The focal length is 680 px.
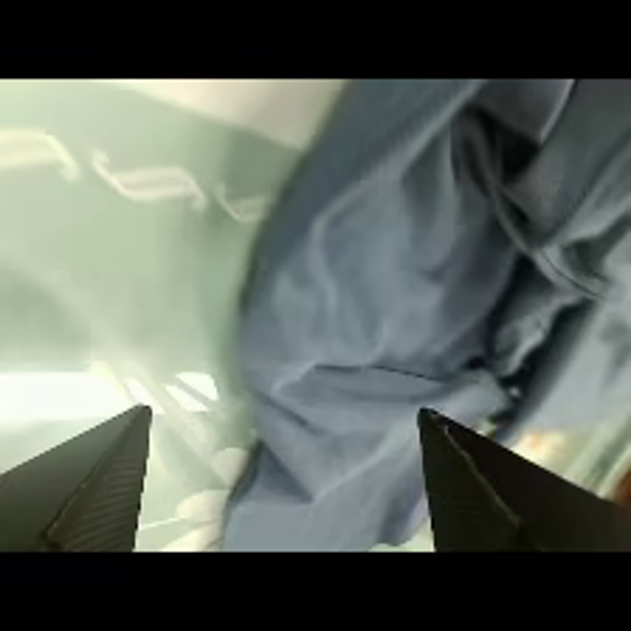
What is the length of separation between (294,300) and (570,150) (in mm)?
99

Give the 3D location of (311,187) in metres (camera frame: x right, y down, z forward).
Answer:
(0.006, -0.044, 0.214)

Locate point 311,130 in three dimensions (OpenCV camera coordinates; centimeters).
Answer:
(0.5, -5.9, 20.5)

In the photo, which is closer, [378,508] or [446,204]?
[446,204]

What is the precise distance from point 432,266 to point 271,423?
9.2 centimetres

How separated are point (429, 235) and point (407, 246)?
0.014m

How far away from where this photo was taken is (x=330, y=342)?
0.835 feet

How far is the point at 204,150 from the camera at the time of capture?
7.18 inches

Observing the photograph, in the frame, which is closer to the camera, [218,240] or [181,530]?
[218,240]

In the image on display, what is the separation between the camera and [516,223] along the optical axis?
0.778 ft

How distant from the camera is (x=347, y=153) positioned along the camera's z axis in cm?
21.6

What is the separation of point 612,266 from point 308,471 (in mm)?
147

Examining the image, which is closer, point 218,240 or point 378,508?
point 218,240

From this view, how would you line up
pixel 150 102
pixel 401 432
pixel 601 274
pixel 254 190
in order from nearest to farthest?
pixel 150 102
pixel 254 190
pixel 601 274
pixel 401 432

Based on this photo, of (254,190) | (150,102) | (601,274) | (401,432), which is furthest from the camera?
(401,432)

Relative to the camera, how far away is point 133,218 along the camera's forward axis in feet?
0.585

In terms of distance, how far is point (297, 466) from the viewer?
0.285 meters

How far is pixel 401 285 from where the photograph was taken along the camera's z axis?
0.885ft

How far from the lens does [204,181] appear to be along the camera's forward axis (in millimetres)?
188

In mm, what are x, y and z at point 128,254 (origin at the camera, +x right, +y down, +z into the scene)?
(-45, -19, 183)

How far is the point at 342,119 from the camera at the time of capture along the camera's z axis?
210mm

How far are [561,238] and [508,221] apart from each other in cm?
2.0

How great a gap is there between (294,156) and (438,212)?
8.0cm
